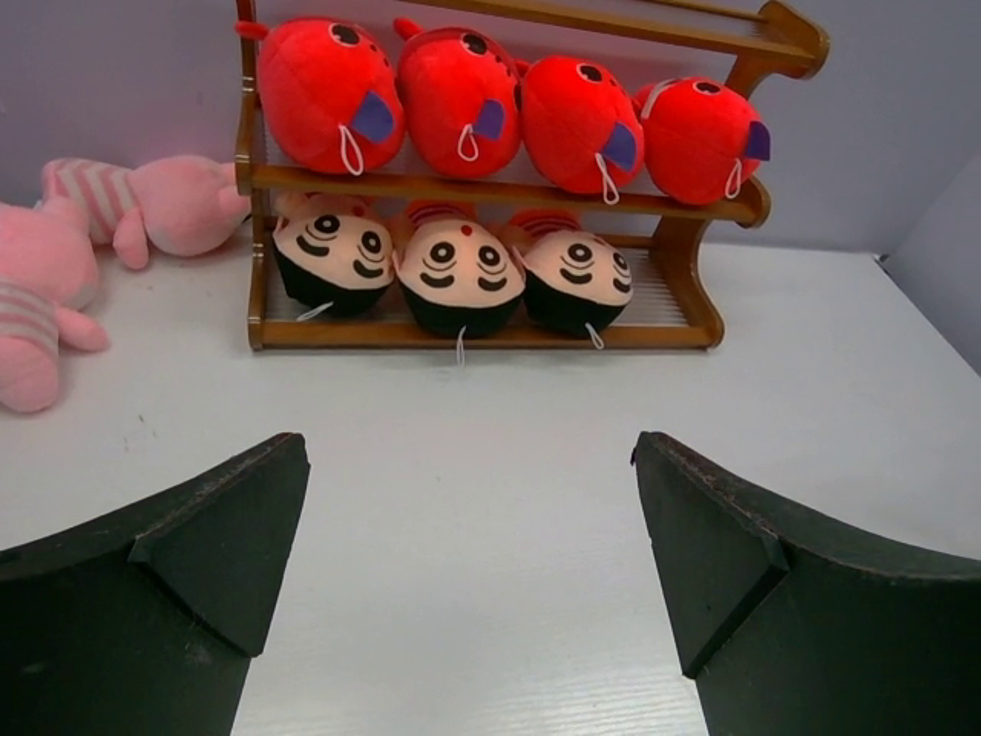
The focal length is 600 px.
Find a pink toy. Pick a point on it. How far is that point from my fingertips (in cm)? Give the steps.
Where the fingertips would meet: pixel (471, 442), depth ~ 14.9 cm
Pink toy: pixel (181, 206), depth ~ 57.4 cm
Forward = object depth - fingertip depth = 57.4 - 14.9 = 42.5 cm
Right of the fingertips ~ -29.6 cm
Down from the fingertips ~ -18.1 cm
Straight-line distance = sqrt(forward**2 + right**2 + down**2) = sqrt(42.5**2 + (-29.6)**2 + (-18.1)**2) = 54.9 cm
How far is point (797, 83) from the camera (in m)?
0.689
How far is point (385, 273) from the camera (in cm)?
53.6
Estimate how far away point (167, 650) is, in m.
0.087
